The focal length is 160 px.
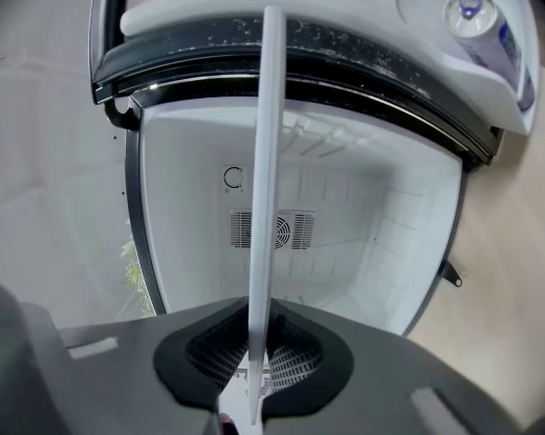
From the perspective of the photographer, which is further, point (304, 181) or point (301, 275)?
point (301, 275)

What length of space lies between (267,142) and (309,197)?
0.30m

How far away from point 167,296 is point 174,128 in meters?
0.21

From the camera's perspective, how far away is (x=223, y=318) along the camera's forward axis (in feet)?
0.23

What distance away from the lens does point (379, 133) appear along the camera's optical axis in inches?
5.85

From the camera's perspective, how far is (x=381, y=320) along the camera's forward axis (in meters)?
0.29

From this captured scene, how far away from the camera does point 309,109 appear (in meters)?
0.12

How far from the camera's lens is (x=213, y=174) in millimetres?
324

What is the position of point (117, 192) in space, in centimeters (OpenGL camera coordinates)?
(-311.2, 55.4, -232.5)

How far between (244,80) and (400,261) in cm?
39.5

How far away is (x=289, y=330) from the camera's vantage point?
0.07m

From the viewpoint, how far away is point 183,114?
125 millimetres

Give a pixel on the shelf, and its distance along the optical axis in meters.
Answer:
(264, 173), 0.070 meters

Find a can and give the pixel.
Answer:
(470, 11)

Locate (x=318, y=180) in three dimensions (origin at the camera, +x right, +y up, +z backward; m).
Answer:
(0.105, 0.085, -0.347)

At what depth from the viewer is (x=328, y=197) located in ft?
1.18

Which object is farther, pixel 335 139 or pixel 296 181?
pixel 296 181

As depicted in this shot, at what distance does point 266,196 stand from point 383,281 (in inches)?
15.76
